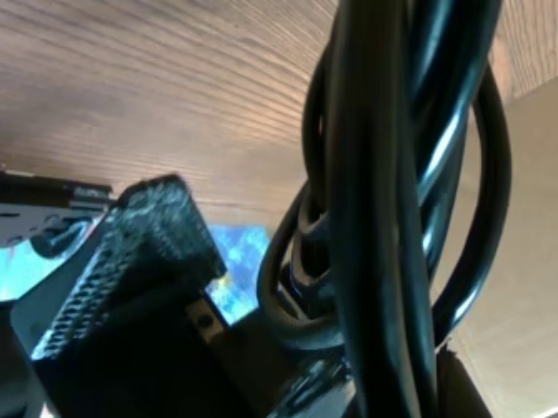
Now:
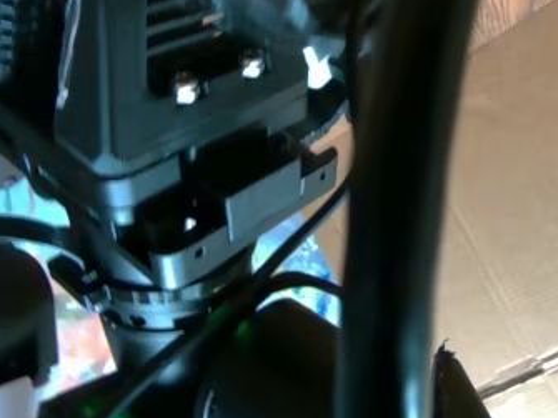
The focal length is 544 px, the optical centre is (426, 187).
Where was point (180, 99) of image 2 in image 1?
moved
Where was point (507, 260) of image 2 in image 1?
[480, 332]
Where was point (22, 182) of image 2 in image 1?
[25, 240]
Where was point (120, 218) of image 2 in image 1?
moved
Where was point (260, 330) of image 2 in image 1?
moved
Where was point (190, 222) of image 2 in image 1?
moved
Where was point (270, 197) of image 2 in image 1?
moved
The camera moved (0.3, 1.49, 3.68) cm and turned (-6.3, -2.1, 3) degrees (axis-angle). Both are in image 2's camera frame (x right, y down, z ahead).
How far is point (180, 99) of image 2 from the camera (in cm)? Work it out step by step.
Match in image 1: it moved, so can't triangulate
Estimated depth ~ 13.1 cm
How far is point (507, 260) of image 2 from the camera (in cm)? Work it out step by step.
Match in image 1: (480, 332)
Lens distortion: small
Without the rotation = (480, 332) rotated by (6.3, 2.1, -3) degrees = (505, 267)
Shift in y = 267 - 260 = 7 px, too small to triangulate
Estimated depth ~ 75.5 cm
